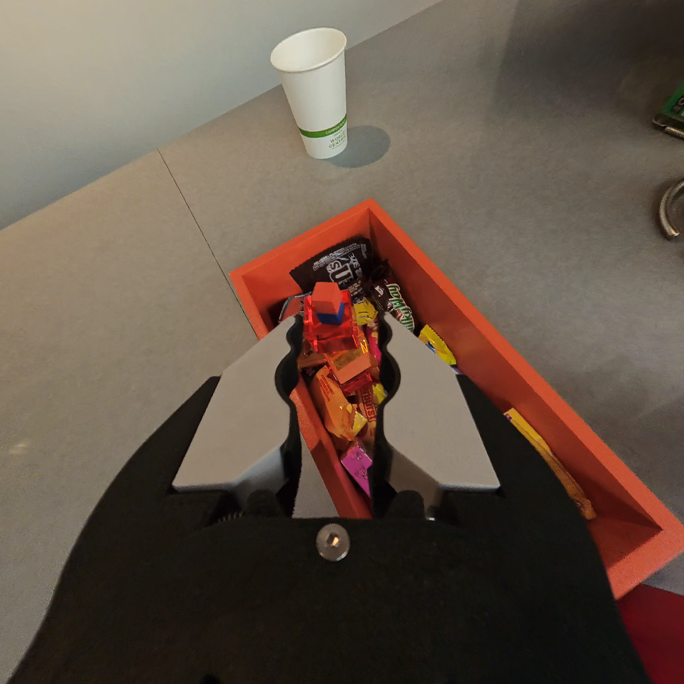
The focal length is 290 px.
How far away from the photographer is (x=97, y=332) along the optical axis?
1.142ft

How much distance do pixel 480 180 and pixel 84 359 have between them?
0.52 m

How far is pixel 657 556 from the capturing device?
11.5 cm

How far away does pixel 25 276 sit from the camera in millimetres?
413

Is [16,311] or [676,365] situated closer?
[676,365]

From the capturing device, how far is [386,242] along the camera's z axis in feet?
0.73

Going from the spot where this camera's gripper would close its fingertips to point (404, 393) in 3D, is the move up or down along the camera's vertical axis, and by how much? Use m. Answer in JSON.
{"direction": "down", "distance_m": 0.030}

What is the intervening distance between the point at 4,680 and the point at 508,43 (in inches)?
36.68

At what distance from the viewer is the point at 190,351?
0.32 m

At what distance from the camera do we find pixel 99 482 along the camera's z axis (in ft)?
0.89

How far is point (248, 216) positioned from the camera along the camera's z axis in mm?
389

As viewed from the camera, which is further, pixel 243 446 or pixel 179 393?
pixel 179 393

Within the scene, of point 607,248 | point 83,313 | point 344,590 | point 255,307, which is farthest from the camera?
point 83,313

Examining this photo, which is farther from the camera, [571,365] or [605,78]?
[605,78]

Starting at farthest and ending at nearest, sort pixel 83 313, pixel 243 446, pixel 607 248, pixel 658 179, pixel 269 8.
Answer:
pixel 269 8 → pixel 83 313 → pixel 658 179 → pixel 607 248 → pixel 243 446

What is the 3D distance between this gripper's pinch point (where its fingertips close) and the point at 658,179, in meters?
0.41

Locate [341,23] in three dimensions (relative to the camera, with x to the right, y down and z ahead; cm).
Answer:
(-0.1, -55.7, 50.2)

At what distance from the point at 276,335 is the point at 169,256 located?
0.35 metres

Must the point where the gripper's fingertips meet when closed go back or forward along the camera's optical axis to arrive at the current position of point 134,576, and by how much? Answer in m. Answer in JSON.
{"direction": "back", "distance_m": 0.106}

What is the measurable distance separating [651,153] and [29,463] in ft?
2.45

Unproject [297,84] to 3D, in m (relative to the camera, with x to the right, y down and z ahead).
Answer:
(-0.051, -0.295, 0.330)

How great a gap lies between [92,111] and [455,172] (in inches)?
21.92

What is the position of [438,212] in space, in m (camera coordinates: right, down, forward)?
(0.114, -0.153, 0.340)

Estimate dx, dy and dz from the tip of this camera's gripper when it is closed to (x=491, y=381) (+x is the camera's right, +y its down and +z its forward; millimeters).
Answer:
(97, 40, 33)

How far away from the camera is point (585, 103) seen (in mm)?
374

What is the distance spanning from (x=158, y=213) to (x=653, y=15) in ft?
2.60

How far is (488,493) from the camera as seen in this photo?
6.1 cm
